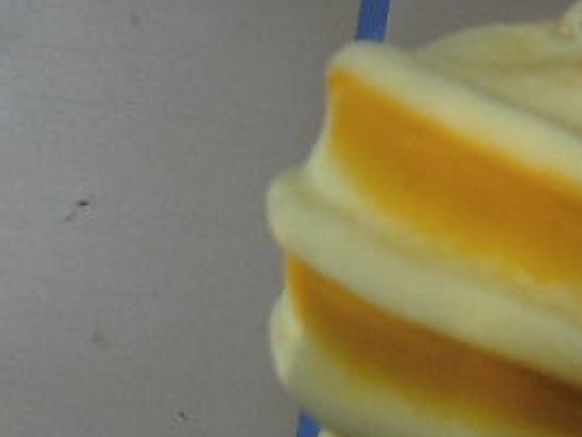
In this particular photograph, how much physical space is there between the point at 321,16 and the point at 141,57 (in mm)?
65

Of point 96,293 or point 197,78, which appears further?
point 96,293

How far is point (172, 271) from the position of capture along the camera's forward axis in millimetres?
375

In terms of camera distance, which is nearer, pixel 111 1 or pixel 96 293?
pixel 111 1

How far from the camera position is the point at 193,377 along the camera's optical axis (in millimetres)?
388

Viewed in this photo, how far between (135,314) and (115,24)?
107mm

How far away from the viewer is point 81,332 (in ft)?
1.270

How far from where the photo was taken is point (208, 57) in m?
0.349

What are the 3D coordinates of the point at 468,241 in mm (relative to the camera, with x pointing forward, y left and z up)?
(133, -23, -3)

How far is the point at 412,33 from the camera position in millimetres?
338

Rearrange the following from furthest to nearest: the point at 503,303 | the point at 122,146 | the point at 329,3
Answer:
the point at 122,146 > the point at 329,3 > the point at 503,303

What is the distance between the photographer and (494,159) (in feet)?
0.427

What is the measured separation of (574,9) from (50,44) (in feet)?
0.595

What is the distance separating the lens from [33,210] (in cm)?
37.4

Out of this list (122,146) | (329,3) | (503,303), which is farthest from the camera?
(122,146)

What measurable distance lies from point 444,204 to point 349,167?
0.014m

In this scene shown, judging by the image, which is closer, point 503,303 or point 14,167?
point 503,303

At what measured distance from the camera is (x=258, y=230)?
1.204ft

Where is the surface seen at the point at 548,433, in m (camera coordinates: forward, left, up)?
(0.134, -0.034, -0.028)

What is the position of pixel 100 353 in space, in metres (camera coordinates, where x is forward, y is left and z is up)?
(0.389, 0.070, -0.050)

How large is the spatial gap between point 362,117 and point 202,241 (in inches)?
9.35

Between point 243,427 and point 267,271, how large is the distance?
6.3 centimetres

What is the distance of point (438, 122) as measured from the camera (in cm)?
13.2
